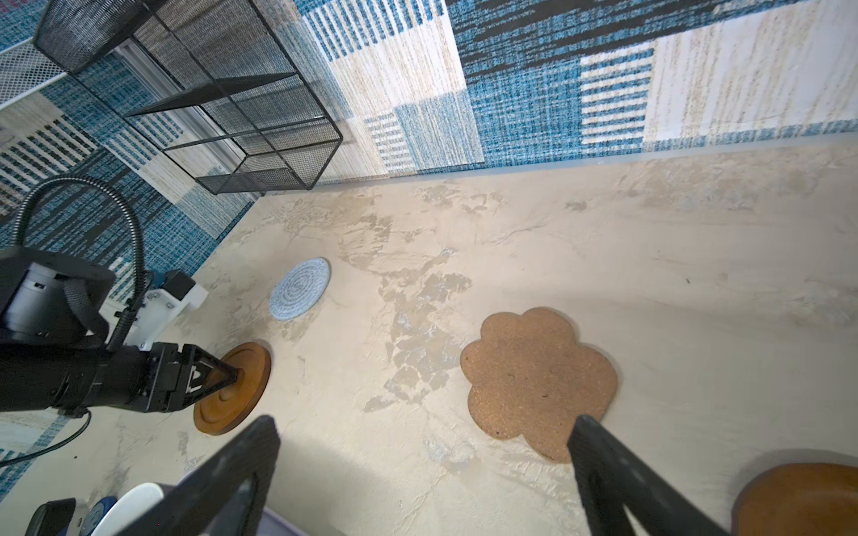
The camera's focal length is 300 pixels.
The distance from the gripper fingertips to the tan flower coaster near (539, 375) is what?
196 mm.
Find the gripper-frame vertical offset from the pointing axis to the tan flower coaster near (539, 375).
109 mm down.
